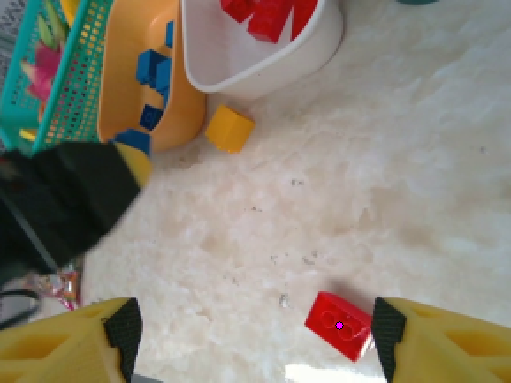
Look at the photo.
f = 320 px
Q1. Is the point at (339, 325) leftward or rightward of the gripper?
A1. right

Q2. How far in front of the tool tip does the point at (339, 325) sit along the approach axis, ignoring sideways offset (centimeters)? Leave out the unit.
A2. 10.6

